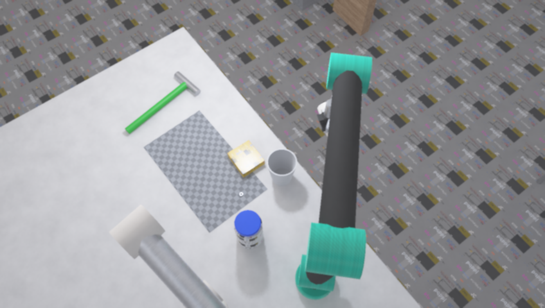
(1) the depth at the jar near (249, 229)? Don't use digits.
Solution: One hundred twenty-six centimetres.
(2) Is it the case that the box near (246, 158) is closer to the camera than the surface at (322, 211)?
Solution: No.
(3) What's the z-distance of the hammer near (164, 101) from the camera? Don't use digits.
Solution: One hundred fifty-seven centimetres.
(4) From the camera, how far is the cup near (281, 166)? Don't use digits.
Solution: One hundred forty-seven centimetres.
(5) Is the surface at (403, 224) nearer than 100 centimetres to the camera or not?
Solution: No.
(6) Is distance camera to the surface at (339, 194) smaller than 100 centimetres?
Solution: Yes.
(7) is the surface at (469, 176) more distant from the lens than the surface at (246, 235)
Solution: Yes.
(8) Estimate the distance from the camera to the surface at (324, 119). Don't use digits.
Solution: One hundred twenty-five centimetres.
